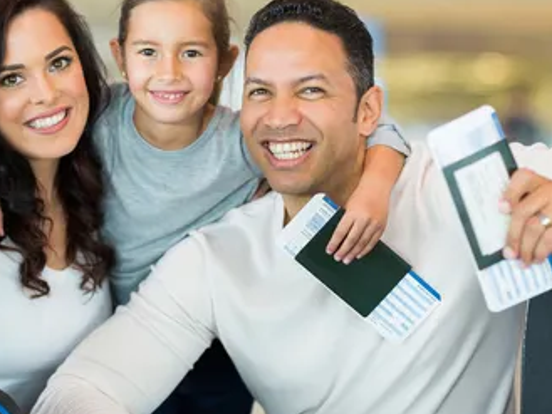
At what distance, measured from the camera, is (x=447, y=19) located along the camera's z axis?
1362 cm

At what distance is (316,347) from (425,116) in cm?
1634

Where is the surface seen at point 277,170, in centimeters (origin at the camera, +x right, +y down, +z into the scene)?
(0, -7, 235)

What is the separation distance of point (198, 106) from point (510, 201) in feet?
3.94

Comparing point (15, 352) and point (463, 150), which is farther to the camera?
point (15, 352)

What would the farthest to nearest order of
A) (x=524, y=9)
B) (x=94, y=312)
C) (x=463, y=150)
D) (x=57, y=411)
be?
(x=524, y=9), (x=94, y=312), (x=57, y=411), (x=463, y=150)

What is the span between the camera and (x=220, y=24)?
2.93m

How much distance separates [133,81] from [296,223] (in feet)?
2.74

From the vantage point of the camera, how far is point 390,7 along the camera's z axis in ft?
43.9

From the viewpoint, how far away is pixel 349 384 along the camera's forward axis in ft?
7.55

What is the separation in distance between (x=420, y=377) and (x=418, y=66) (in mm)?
15528

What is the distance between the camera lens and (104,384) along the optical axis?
7.61 ft

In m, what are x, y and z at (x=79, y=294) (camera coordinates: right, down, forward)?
(-0.41, 0.18, 2.64)

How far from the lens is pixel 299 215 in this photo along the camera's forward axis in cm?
215

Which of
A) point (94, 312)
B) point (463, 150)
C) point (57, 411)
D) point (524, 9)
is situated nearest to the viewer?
point (463, 150)

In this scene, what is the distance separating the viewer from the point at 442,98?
1843cm

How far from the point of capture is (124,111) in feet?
9.73

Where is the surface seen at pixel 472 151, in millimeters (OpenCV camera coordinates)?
(280, -79, 1803)

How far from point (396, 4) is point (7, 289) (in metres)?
11.2

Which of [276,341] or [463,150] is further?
[276,341]

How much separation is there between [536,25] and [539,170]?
40.2 ft

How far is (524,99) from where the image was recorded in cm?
1636
